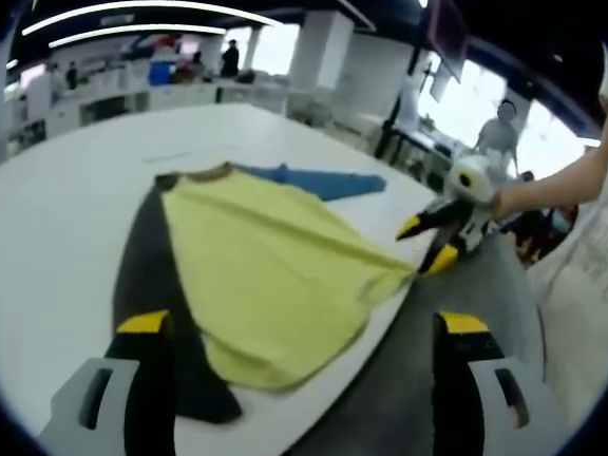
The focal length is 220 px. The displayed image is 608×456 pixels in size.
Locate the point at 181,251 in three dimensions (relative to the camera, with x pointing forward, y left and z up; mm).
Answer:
(250, 153, -31)

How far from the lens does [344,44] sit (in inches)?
134.50

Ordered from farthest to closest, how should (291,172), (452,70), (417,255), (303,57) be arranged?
(303,57) → (452,70) → (291,172) → (417,255)

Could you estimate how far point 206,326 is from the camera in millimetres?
191

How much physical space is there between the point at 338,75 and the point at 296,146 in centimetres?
440.2

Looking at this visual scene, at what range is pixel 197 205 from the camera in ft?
1.104

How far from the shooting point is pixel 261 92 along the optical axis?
2090mm

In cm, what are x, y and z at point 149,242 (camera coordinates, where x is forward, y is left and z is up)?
(24.2, 20.1, -2.0)

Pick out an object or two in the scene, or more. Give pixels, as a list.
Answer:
- white table (40, 239)

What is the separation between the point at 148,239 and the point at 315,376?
0.854 ft

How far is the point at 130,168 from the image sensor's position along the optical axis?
0.381 meters

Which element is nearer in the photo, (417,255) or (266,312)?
(266,312)

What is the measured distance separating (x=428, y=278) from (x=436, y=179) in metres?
1.988

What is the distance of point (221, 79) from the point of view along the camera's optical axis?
241.8 centimetres

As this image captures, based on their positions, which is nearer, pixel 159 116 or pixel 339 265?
pixel 339 265

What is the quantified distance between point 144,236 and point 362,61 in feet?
18.094

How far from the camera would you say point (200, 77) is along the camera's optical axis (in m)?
2.001

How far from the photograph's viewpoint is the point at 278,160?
0.564 metres
